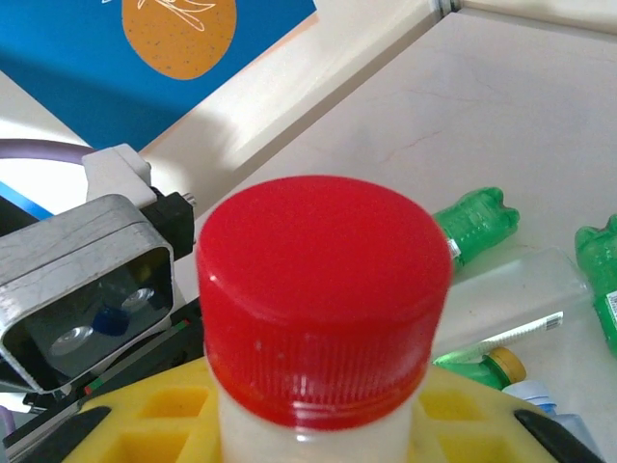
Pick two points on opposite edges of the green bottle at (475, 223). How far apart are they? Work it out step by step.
Actual span: about 5.6 cm
Opposite edges: (460, 199), (491, 246)
Apparent span = sqrt((491 - 460)^2 + (246 - 199)^2) = 56 px
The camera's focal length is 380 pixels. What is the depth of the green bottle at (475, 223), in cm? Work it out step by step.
Distance from the camera = focal length * actual span / apparent span = 380 * 5.6 / 56 = 38.0 cm
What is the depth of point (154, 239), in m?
0.108
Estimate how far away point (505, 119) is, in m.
0.483
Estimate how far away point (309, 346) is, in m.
0.045
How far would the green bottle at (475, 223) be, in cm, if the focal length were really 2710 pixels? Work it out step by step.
Distance from the camera = focal length * actual span / apparent span = 2710 * 5.6 / 56 = 271.0 cm
